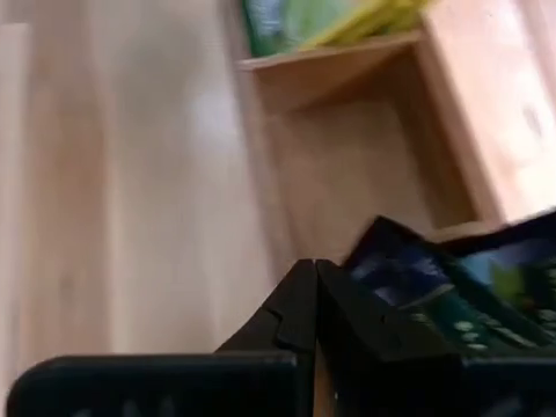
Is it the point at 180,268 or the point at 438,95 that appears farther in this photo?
the point at 180,268

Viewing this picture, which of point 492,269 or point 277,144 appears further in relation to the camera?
point 277,144

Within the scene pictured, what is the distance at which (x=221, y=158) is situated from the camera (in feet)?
0.60

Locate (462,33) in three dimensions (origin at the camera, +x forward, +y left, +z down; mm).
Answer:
(198, -99, -94)

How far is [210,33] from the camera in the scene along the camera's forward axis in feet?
0.66

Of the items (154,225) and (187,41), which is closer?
(154,225)

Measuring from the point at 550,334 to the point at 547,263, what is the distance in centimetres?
1.8

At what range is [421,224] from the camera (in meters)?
0.16

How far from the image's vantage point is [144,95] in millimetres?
193

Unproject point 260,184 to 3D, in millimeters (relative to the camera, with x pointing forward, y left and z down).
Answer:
(178, 8, -11)

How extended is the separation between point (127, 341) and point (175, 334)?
0.81 inches

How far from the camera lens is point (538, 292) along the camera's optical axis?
0.10 metres

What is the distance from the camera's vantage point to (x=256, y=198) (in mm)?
177

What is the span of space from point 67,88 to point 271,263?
139 millimetres

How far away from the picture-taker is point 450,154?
0.13m

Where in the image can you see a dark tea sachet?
[509,291]

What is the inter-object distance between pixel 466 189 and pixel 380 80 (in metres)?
0.06

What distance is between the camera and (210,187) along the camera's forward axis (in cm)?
17.9
